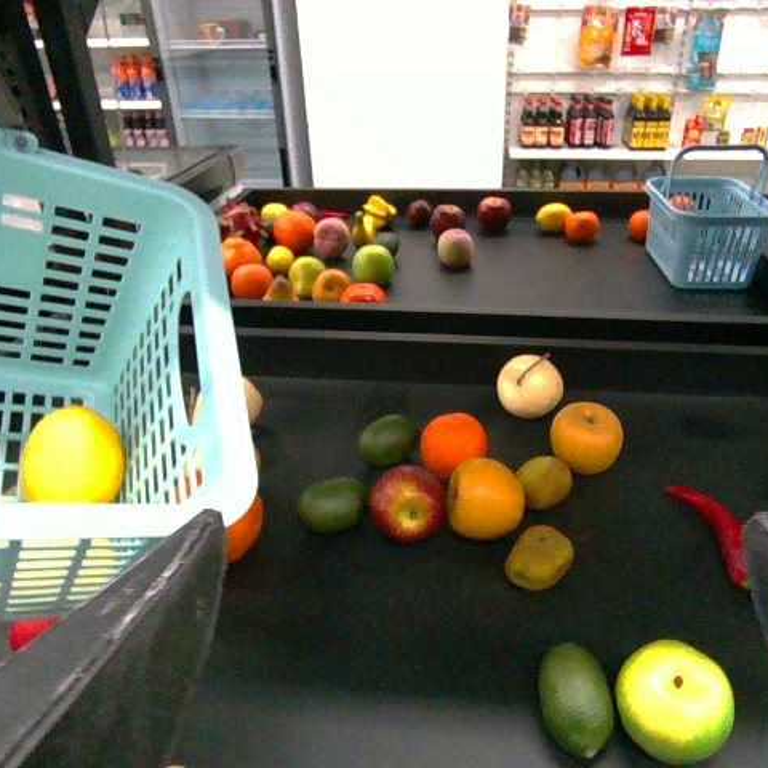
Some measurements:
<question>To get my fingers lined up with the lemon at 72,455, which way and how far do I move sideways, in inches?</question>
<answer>10.2 in to the left.</answer>
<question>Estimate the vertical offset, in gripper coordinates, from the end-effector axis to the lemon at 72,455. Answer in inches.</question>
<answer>7.6 in down.</answer>
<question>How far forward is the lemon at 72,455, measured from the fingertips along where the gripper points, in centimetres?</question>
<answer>Roughly 28.9 cm.</answer>
